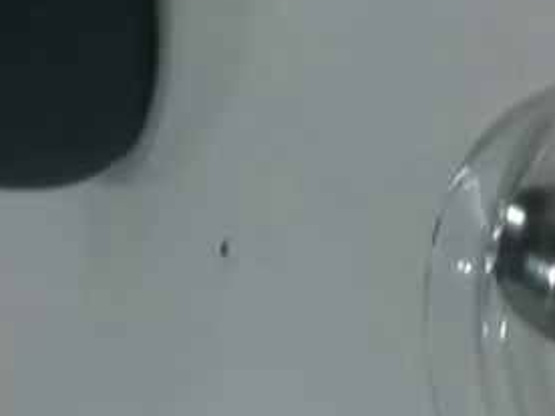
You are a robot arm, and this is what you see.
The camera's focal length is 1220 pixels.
### The spot at pixel (507, 93) further away than the spot at pixel (258, 296)?
no

### Could you check which is nearer to the camera, the spot at pixel (57, 91) or the spot at pixel (505, 1)?
the spot at pixel (505, 1)

### between the spot at pixel (79, 47) and the spot at pixel (308, 388) which is further from camera
the spot at pixel (79, 47)

